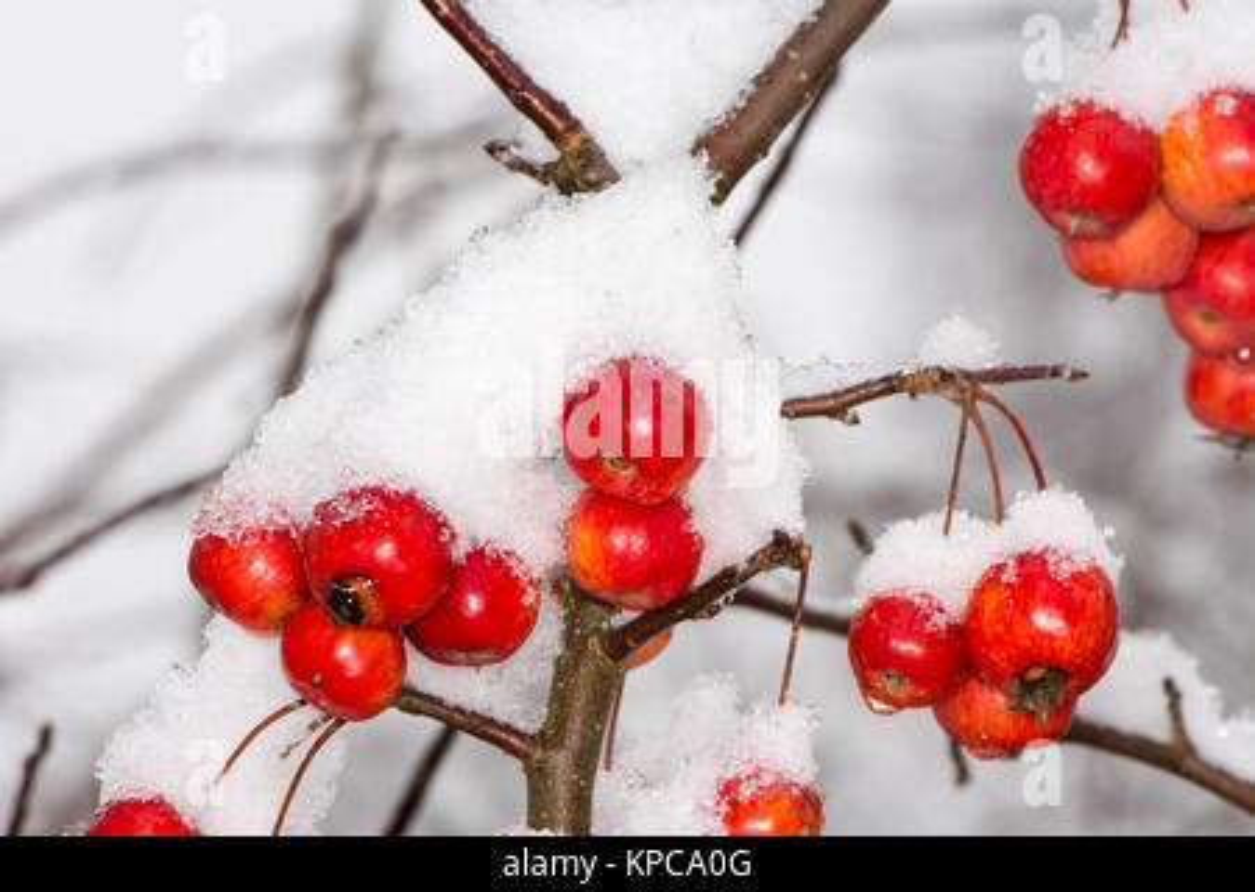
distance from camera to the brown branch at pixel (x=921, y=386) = 28.3 cm.
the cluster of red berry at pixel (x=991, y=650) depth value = 29.0 cm.
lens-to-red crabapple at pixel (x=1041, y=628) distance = 28.4 cm.
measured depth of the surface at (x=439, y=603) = 27.7 cm.
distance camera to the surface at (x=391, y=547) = 26.5 cm.
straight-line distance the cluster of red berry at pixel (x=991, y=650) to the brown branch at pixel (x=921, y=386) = 3.9 cm.
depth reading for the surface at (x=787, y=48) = 29.9 cm.
